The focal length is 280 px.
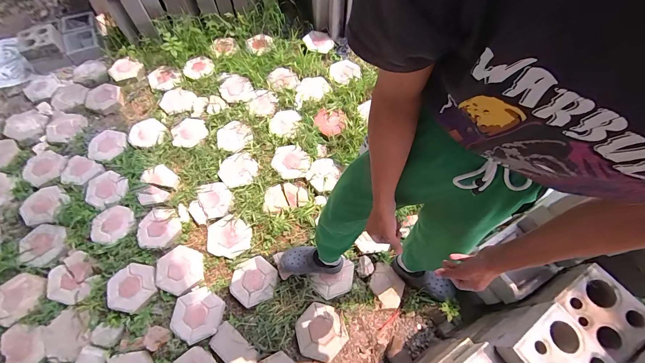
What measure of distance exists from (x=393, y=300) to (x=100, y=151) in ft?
5.357

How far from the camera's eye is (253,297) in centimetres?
119.1

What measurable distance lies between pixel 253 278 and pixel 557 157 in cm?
119.2

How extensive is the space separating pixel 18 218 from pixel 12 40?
1204 mm

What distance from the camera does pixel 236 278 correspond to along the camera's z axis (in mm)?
1231

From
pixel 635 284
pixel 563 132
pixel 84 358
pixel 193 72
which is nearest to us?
pixel 563 132

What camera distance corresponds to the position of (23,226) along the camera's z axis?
51.46 inches

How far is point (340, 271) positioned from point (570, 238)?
0.928m

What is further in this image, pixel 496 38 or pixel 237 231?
pixel 237 231

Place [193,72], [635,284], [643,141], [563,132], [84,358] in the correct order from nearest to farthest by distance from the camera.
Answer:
1. [643,141]
2. [563,132]
3. [635,284]
4. [84,358]
5. [193,72]

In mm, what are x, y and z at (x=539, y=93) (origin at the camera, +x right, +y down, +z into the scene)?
(166, -68, 214)

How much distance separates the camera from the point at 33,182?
1.379 m

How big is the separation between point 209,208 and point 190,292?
37.8 cm

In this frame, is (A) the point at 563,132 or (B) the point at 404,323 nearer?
(A) the point at 563,132

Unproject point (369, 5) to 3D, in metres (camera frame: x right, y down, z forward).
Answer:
(0.040, -0.151, 0.240)

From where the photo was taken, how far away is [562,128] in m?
0.227

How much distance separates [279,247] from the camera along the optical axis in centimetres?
132.2

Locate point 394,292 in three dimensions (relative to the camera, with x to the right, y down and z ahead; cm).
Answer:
(30.2, 46.9, 118.3)

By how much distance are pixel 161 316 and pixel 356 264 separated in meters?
0.860

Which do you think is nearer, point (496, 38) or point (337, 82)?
point (496, 38)

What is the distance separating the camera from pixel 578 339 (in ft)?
2.359

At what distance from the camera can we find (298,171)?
146.4 cm

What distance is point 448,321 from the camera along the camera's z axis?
1.112 m
